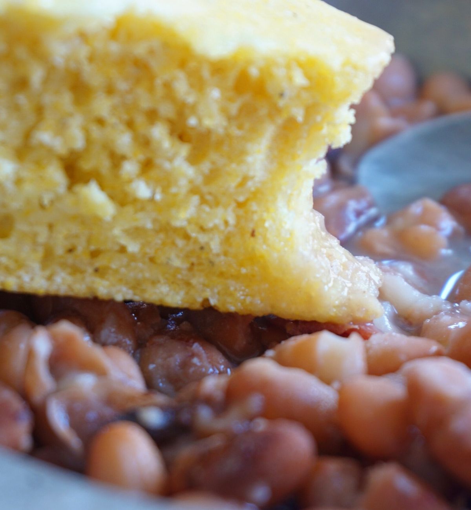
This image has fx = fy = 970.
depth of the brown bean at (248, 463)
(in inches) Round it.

Around 4 inches.

